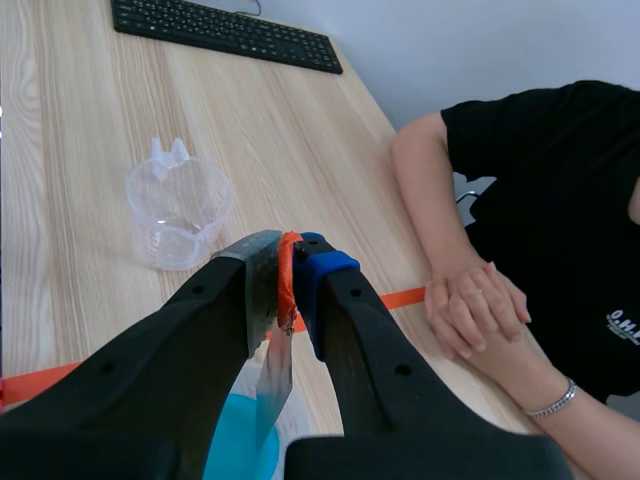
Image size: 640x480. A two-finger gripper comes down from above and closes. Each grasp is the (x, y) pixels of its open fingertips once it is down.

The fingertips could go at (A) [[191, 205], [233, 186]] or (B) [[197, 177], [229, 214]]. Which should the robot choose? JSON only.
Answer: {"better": "A", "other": "too_narrow"}

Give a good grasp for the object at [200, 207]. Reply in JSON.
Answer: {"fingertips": [[115, 245], [162, 219]]}

